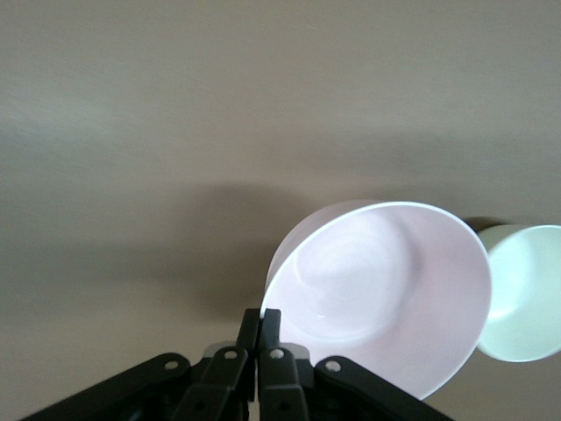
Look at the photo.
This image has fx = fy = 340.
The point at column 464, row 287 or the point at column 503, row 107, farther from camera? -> point at column 503, row 107
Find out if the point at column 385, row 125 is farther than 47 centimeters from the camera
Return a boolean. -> False
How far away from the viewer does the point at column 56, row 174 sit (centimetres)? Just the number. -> 24.0
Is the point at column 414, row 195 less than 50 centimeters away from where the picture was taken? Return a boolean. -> True
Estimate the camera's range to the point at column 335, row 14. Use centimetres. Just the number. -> 24.2
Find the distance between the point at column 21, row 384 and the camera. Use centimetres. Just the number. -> 26.7
